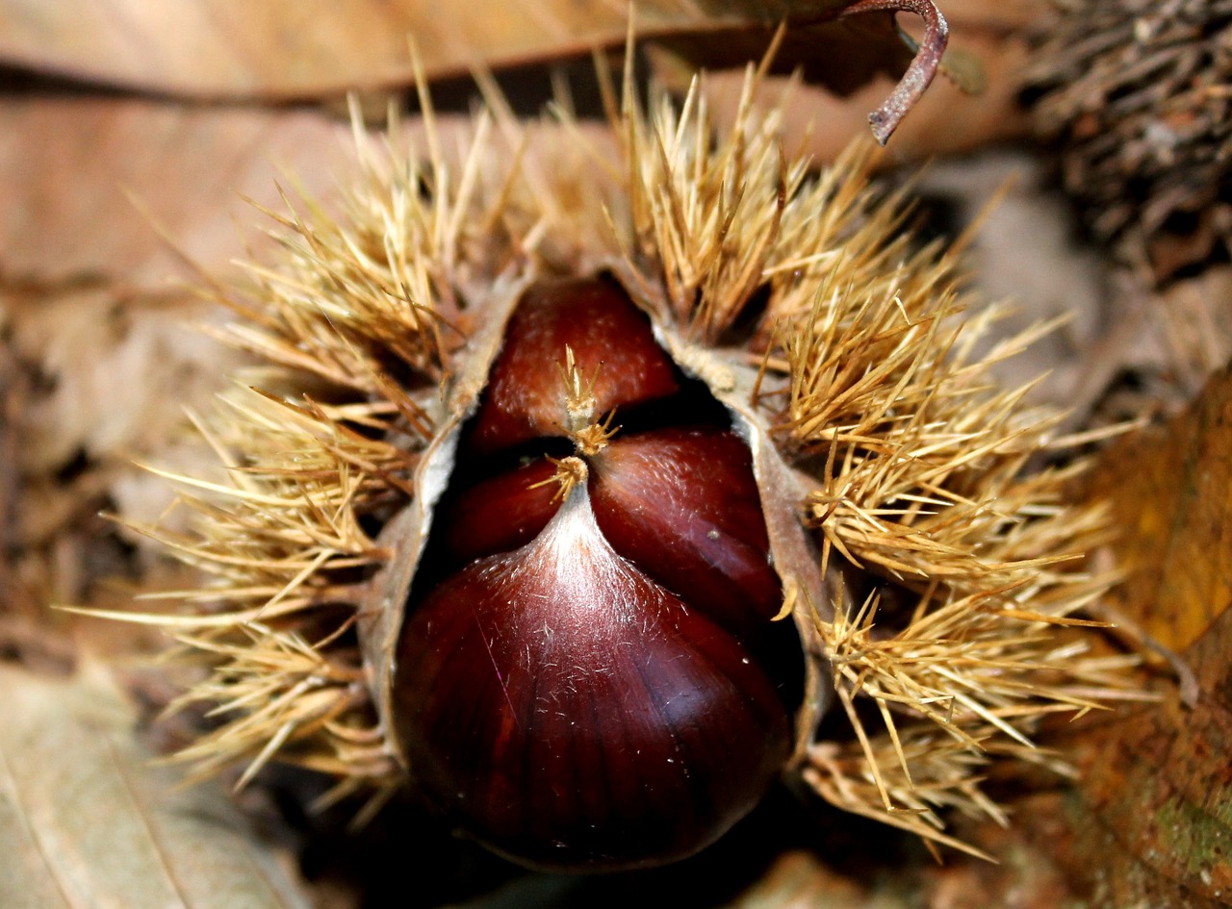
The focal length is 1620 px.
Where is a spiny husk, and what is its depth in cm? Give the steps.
Location: (796, 382)
Edge pixels: (256, 374), (1099, 515)
Span in pixels = sqrt((1099 - 256)**2 + (515 - 374)**2) = 855 px
Real span ~ 6.0 cm
Depth = focal length * real span / span in pixels = 1620 * 6.0 / 855 = 11.4 cm
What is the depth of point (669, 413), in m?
0.109
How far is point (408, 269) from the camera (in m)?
0.112
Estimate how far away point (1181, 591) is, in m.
0.121
